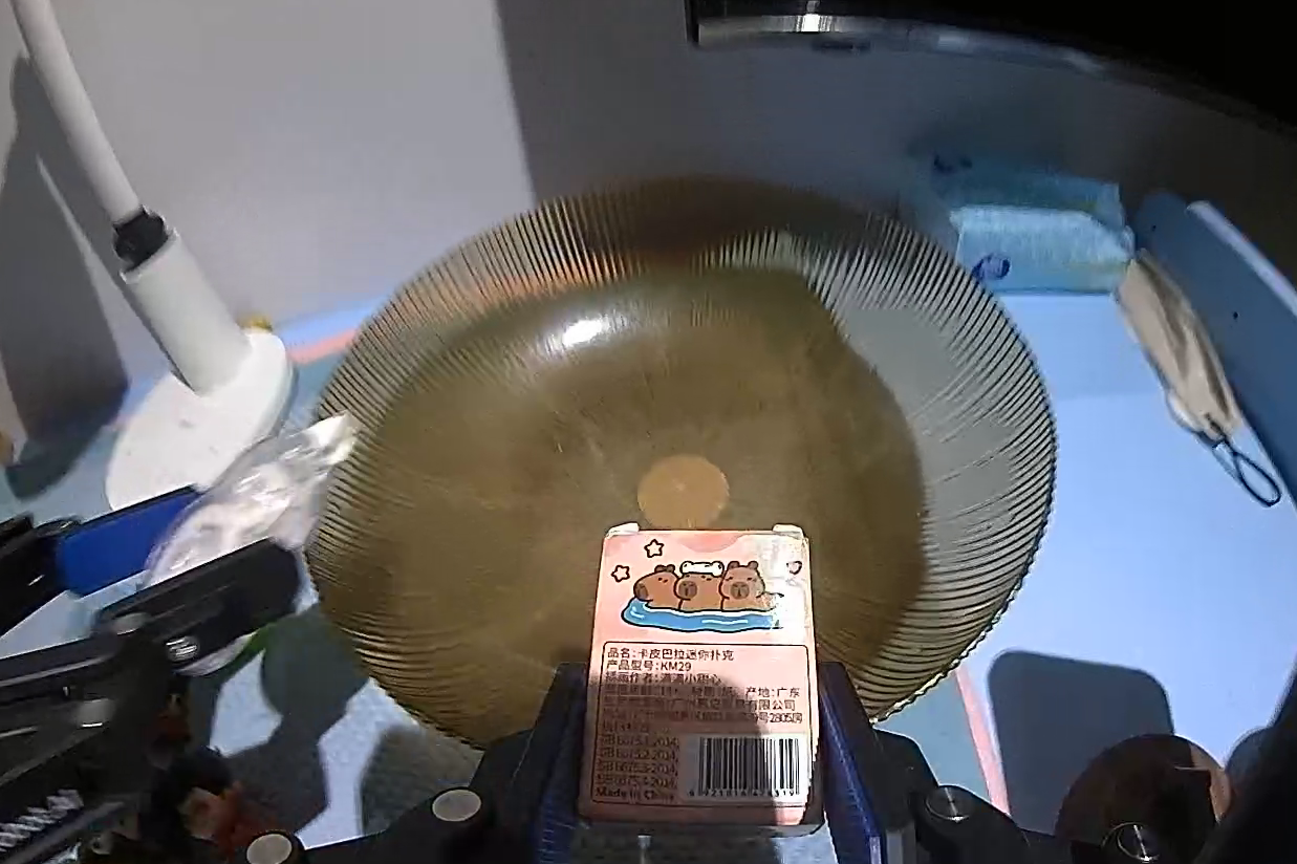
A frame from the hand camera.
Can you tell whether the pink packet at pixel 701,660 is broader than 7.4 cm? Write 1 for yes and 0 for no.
0
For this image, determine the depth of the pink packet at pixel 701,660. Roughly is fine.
11 cm
